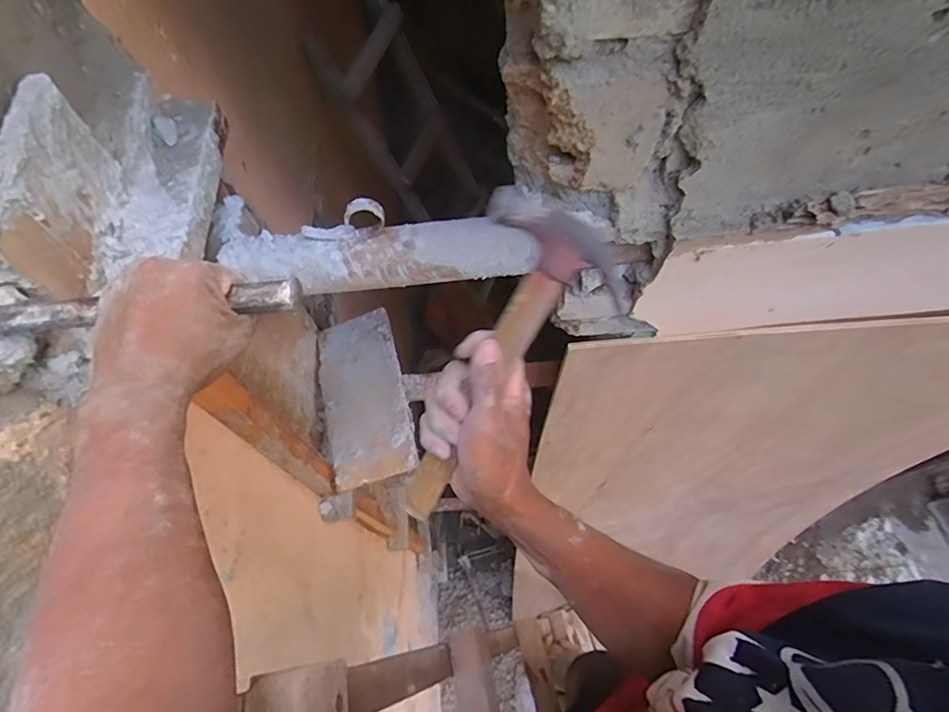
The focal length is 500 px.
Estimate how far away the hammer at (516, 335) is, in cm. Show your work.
Edges: (518, 187), (420, 521)
True size parallel to the image plane ~ 27.0 cm
Size in pixels = sqrt((518 - 420)**2 + (521 - 187)**2) = 348 px
Depth = focal length * true size / size in pixels = 500 * 27.0 / 348 = 38.8 cm
